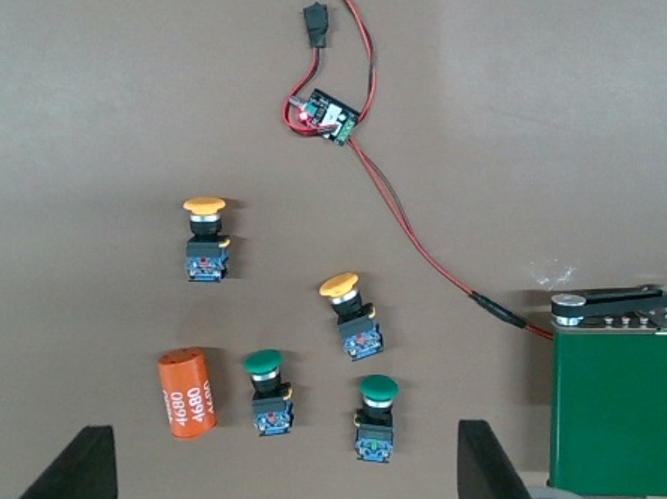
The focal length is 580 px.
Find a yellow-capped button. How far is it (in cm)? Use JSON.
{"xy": [337, 285], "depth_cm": 54.8}
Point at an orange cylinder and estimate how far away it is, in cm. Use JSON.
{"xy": [183, 375], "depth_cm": 56.2}
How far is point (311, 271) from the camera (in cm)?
57.4
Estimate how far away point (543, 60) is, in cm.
52.3
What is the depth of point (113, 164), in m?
0.575
